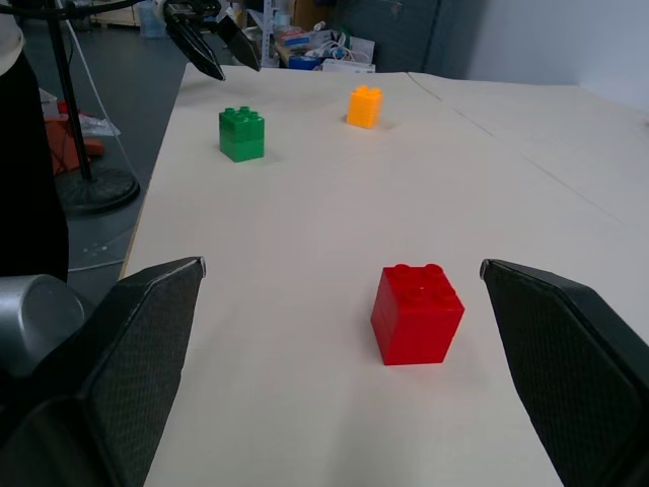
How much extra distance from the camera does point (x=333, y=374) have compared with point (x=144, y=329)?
117 mm
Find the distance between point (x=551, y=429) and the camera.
72 mm
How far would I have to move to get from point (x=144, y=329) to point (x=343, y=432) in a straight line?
120 mm
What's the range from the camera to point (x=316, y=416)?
167 mm
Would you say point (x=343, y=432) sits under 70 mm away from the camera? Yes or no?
no
